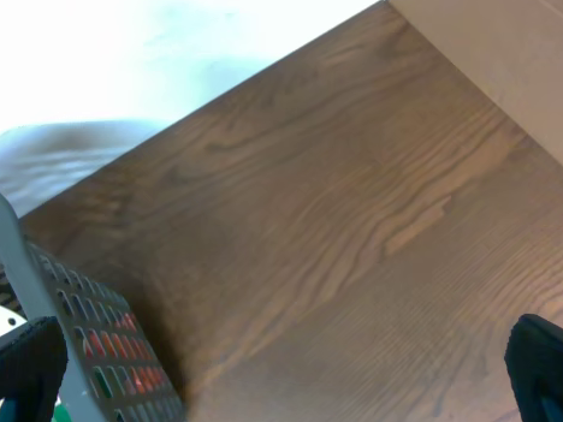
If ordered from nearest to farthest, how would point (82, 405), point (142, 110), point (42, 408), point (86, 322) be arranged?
point (42, 408)
point (82, 405)
point (86, 322)
point (142, 110)

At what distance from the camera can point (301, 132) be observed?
0.59 m

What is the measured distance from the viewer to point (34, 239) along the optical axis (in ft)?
1.89

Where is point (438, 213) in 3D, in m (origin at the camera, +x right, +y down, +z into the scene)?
(0.215, 0.003, 0.526)

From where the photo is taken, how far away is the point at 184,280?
53.4 cm

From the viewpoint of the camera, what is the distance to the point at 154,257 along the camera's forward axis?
0.55 meters

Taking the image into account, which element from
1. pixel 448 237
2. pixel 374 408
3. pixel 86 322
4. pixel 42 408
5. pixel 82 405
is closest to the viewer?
pixel 42 408

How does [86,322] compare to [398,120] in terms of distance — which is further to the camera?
[398,120]

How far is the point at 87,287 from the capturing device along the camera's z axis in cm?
38.5

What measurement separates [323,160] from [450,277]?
23.6 cm

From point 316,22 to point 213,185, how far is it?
12.15 inches

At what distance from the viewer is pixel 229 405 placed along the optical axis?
476 mm

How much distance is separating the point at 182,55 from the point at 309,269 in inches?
13.05

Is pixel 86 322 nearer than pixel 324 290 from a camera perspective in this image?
Yes

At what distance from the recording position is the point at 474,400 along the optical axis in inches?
17.65

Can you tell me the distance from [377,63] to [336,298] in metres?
0.38

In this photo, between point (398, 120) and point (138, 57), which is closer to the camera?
point (138, 57)

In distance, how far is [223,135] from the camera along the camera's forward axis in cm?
60.2

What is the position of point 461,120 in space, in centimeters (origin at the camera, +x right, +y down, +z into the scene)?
(26.8, -13.4, 56.8)

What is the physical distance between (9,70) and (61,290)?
0.25 metres

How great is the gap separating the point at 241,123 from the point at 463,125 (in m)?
0.33

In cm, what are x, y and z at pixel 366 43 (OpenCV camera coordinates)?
(14.0, -27.4, 63.2)

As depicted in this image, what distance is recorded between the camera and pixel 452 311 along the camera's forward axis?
19.02 inches
